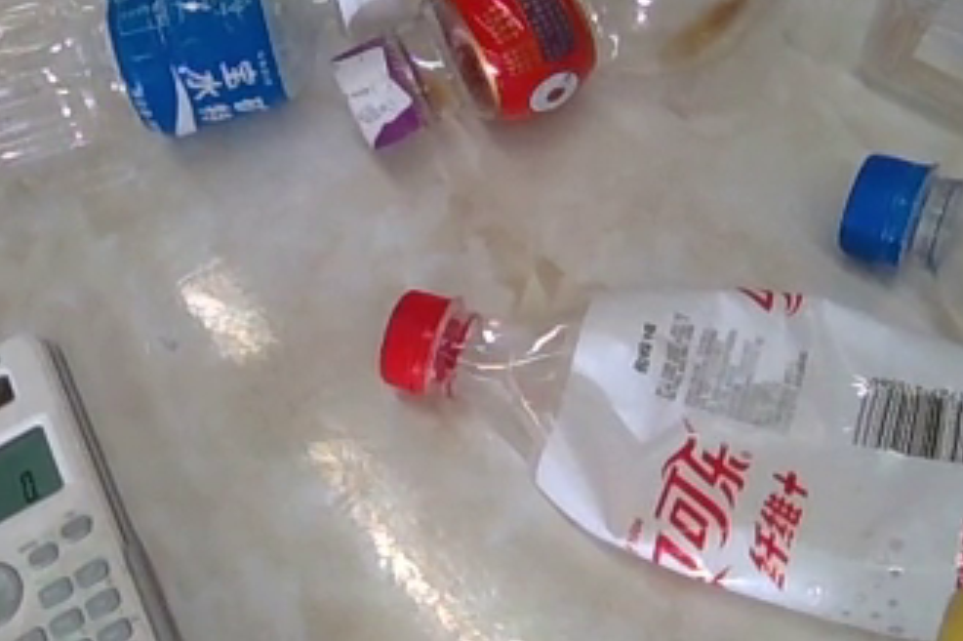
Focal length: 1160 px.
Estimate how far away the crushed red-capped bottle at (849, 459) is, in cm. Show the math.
True size ~ 7.7 cm
Edge pixels: (806, 612), (888, 325)
Apparent size = sqrt((888 - 806)**2 + (612 - 325)**2) = 298 px
Distance from the camera = focal length * true size / apparent size = 1160 * 7.7 / 298 = 30.0 cm
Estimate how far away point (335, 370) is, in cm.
35.3
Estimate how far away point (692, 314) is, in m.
0.308
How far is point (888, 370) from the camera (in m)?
0.295
